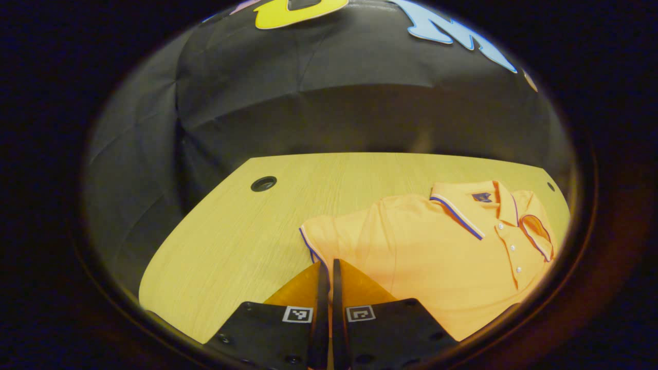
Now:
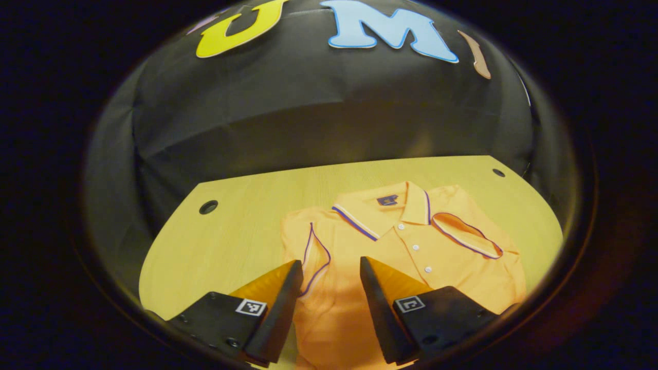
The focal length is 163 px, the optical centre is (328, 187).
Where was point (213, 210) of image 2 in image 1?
[269, 187]
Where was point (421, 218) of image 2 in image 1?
[514, 219]
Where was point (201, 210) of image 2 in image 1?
[254, 187]
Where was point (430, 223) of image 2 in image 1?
[518, 225]
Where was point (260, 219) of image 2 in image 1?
[342, 203]
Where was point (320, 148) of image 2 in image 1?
[405, 133]
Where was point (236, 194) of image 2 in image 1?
[299, 172]
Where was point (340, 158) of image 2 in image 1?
[424, 147]
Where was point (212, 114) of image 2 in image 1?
[278, 82]
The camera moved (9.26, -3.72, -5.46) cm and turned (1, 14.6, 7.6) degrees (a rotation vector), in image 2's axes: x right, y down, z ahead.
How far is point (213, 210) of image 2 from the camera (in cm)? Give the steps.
Same point in image 1: (269, 187)
Lens distortion: too large to triangulate
Estimated depth ≈ 31.3 cm
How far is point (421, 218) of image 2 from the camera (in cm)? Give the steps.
Same point in image 1: (514, 219)
Lens distortion: too large to triangulate
Estimated depth ≈ 23.6 cm
